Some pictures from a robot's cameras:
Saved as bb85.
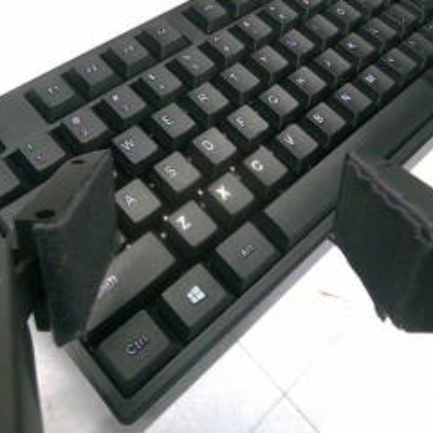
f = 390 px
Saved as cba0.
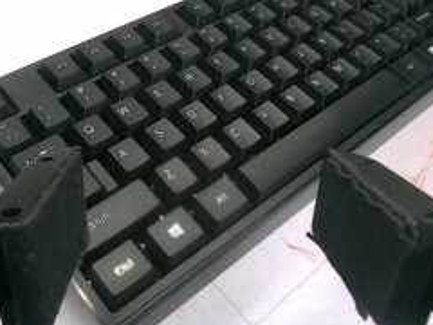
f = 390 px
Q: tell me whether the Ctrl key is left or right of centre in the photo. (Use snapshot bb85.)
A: Left
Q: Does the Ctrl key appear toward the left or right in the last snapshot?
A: Left
